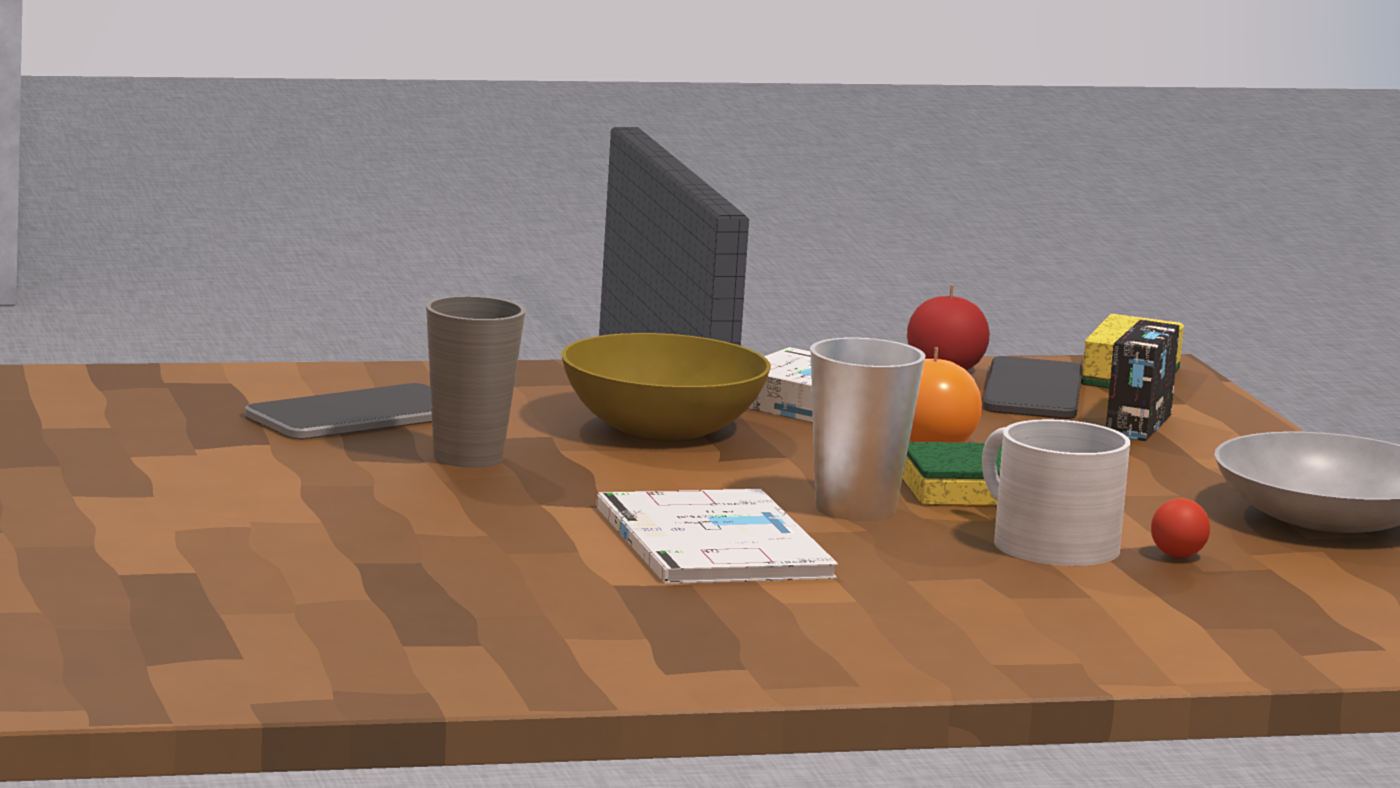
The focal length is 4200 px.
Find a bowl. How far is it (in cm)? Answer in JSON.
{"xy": [1316, 479], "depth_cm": 300.1}
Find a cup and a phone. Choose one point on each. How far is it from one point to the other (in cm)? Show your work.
Cup: pixel (862, 423), depth ≈ 284.2 cm
Phone: pixel (1033, 387), depth ≈ 321.3 cm
Offset in the image plane ≈ 14.7 cm
Depth offset = 321.3 − 284.2 = 37.1 cm
Total distance = √(offset in the image plane² + depth offset²) = √(14.7² + 37.1²) = 39.9 cm
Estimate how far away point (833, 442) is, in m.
2.85
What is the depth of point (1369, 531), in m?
2.90
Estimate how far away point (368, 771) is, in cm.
415.9
